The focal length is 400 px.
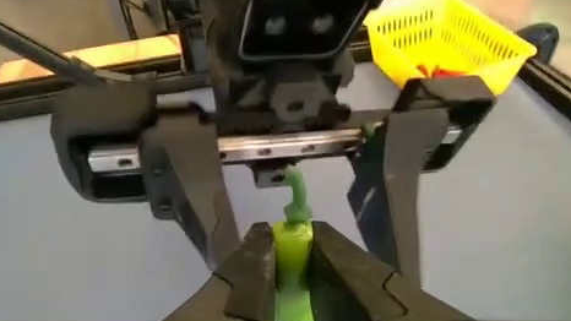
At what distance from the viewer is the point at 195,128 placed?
147mm

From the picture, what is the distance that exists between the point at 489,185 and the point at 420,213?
72mm

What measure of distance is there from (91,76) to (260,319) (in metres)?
0.52

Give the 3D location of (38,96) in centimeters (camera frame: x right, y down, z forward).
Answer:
(-33.3, -8.7, 51.1)

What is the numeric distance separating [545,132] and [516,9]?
259.0cm

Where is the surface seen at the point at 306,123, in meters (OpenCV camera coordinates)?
(0.009, -0.016, 0.176)

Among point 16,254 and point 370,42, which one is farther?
point 370,42

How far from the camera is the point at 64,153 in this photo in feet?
0.46

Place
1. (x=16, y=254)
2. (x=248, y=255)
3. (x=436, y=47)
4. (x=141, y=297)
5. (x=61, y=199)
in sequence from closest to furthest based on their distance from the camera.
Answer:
(x=248, y=255), (x=141, y=297), (x=16, y=254), (x=61, y=199), (x=436, y=47)

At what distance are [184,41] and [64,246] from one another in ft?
0.93

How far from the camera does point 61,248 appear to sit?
33.9 cm

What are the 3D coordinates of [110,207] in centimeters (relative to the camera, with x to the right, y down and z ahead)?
(-17.0, 4.6, 37.3)

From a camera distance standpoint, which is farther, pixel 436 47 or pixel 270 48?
pixel 436 47

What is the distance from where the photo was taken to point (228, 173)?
1.314 ft

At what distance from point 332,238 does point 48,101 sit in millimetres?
529

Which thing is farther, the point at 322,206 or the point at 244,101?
the point at 322,206

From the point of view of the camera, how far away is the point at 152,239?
13.47 inches

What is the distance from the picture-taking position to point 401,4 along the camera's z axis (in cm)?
52.2

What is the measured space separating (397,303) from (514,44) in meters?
0.45

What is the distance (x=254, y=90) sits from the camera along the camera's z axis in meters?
0.17

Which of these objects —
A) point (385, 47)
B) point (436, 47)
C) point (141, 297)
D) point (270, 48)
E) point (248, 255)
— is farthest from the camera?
point (436, 47)

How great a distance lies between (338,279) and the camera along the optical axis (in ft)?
0.25

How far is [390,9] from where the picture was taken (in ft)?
1.70
